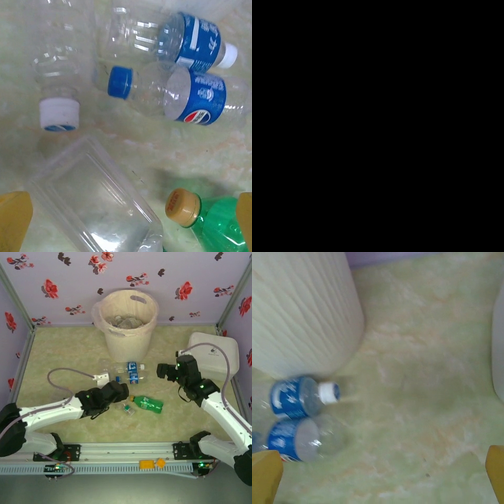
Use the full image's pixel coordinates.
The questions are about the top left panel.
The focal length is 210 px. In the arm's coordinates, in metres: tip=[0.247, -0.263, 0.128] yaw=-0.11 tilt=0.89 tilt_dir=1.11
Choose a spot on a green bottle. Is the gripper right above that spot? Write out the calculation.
Green bottle: at (213, 224)
Going straight down, the gripper lands at: (87, 190)
Error right in the image ≈ 0.102 m
Error up in the image ≈ -0.027 m
Image right, in the arm's axes = (cos(yaw), sin(yaw)) = (cos(-0.11), sin(-0.11)) = (0.994, -0.110)
Image up, in the arm's axes = (-sin(yaw), cos(yaw)) = (0.110, 0.994)
Move = error right × image right + error up × image up = 0.102 × (0.994, -0.110) + (-0.027) × (0.110, 0.994) = (0.098, -0.038) m
Goal = tip + move = (0.247, -0.263) + (0.098, -0.038) = (0.345, -0.301) m
Length of the move = √(0.098² + (-0.038)²) = 0.105 m
Lined up (within 0.02 m)? 0.105 ≥ 0.02, so no
